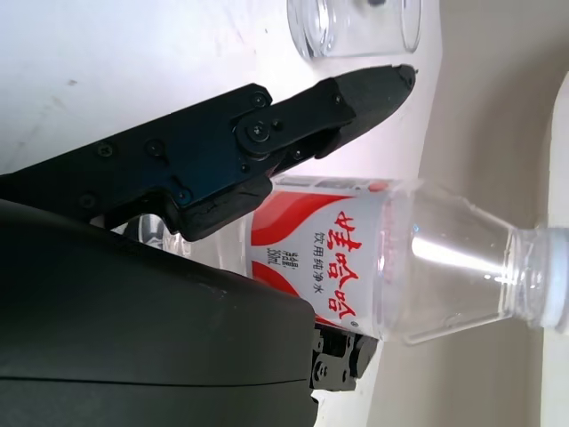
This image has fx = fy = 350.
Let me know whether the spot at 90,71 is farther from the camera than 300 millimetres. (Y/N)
N
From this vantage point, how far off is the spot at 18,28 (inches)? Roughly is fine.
Looks like 5 inches.
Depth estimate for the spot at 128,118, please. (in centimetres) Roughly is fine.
About 15 centimetres from the camera.
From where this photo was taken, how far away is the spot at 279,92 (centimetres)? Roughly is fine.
About 25 centimetres.
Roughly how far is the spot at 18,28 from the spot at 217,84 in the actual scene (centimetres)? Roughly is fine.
roughly 9 centimetres
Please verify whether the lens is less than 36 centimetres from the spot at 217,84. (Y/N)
Y
